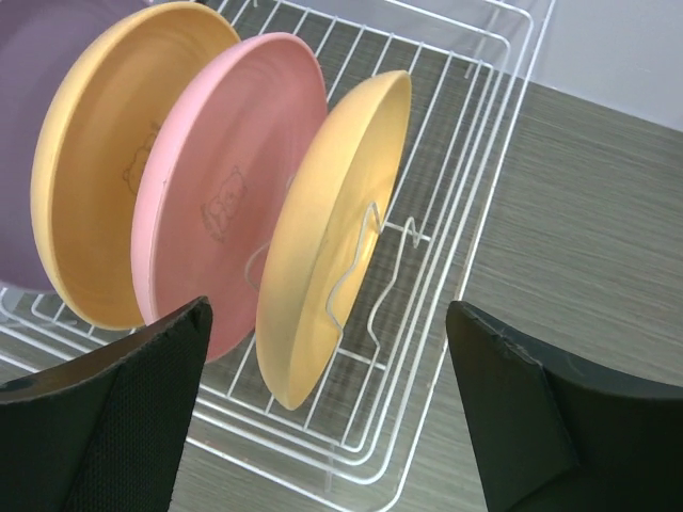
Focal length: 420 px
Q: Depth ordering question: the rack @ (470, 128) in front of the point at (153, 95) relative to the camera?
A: No
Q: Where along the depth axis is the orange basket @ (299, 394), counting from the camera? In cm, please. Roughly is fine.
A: I don't see any orange basket in this image.
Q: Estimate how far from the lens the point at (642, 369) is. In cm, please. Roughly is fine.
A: 34 centimetres
